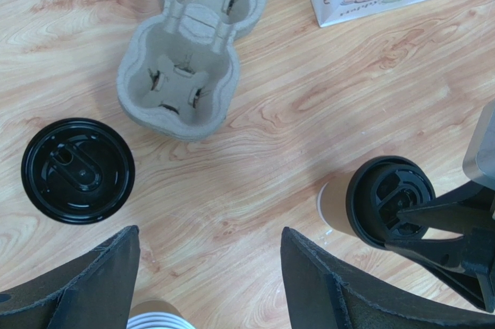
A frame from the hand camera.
| fingertip distance (the black lid at (77,159)) | 20 cm |
